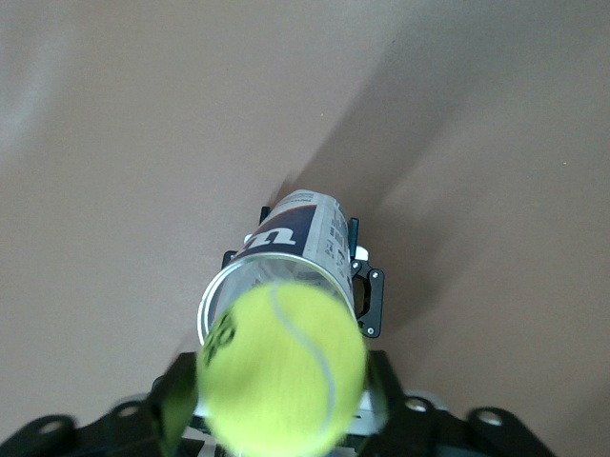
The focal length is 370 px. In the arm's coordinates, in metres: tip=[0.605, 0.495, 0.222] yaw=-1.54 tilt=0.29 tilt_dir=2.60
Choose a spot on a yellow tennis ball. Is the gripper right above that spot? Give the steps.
Yellow tennis ball: pixel (283, 366)
Spot straight below the gripper: (282, 364)
Gap right in the picture ≈ 0.007 m
Gap up in the picture ≈ 0.024 m
Picture right, in the arm's axes = (cos(yaw), sin(yaw)) = (cos(-1.54), sin(-1.54)) = (0.031, -1.000)
Picture up, in the arm's axes = (-sin(yaw), cos(yaw)) = (1.000, 0.031)
Move = gap right × picture right + gap up × picture up = 0.007 × (0.031, -1.000) + 0.024 × (1.000, 0.031) = (0.024, -0.006) m
Goal = tip + move = (0.605, 0.495) + (0.024, -0.006) = (0.629, 0.489) m
Distance to move = √(0.024² + (-0.006)²) = 0.025 m
Lined up (within 0.02 m)? 0.025 ≥ 0.02, so no
